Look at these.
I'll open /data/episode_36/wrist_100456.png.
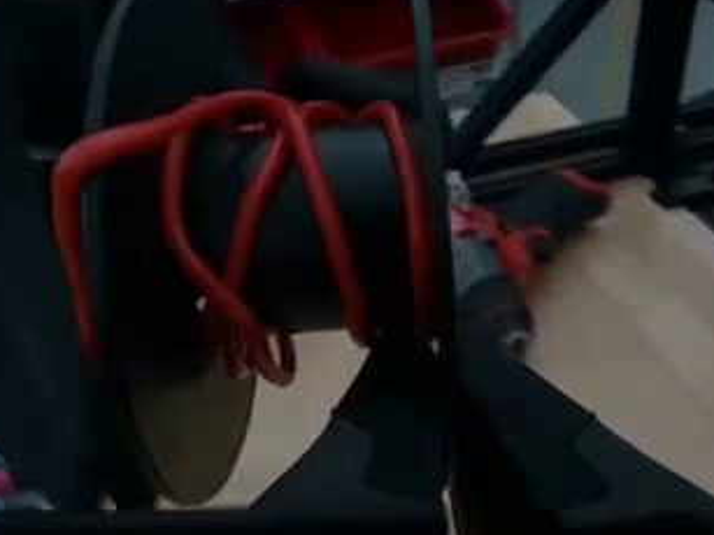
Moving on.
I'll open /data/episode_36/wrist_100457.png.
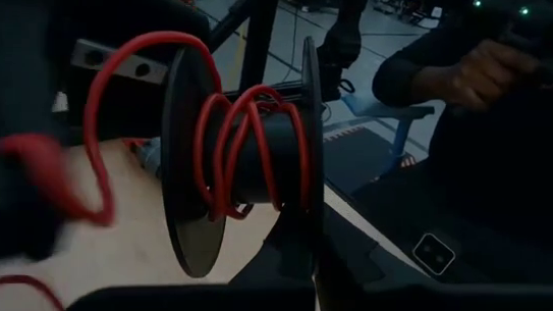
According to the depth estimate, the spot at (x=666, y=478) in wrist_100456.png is 0.064 meters from the camera.
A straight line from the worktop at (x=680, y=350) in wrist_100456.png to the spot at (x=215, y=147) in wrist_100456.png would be 0.455 meters long.
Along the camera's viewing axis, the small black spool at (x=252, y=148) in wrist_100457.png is 0.109 meters out.
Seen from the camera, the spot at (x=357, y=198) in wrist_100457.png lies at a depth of 0.525 meters.
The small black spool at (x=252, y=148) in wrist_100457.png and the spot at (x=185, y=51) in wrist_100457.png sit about 0.040 meters from each other.
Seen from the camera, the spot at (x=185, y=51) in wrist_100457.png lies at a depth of 0.113 meters.
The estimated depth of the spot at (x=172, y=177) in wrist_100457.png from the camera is 0.098 meters.
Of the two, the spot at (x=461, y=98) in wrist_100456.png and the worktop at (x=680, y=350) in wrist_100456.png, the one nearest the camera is the worktop at (x=680, y=350) in wrist_100456.png.
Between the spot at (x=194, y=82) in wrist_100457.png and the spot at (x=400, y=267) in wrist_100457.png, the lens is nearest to the spot at (x=400, y=267) in wrist_100457.png.
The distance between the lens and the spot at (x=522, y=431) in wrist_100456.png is 0.073 meters.
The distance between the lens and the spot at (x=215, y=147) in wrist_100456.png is 0.114 meters.
